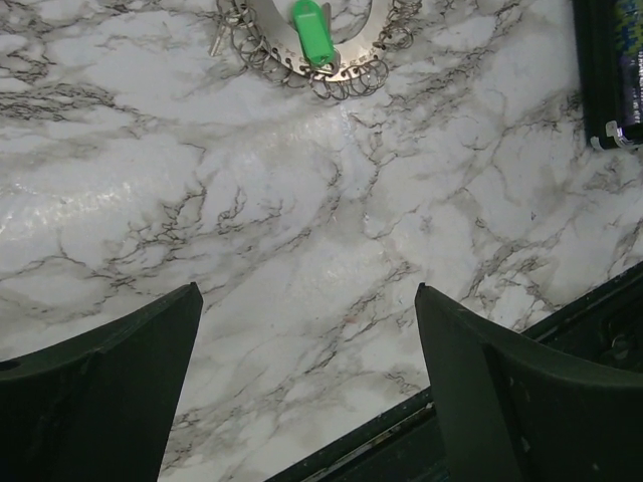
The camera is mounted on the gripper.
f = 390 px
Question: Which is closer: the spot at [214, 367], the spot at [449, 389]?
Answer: The spot at [449, 389].

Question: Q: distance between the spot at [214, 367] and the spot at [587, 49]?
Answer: Roughly 46.4 cm.

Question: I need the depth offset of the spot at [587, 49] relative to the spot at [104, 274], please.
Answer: Close to 14.5 cm.

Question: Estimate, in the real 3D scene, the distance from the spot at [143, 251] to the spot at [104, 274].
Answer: Looks like 2.7 cm.

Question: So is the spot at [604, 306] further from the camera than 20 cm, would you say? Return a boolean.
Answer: true

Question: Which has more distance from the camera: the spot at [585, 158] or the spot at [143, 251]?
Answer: It's the spot at [585, 158].

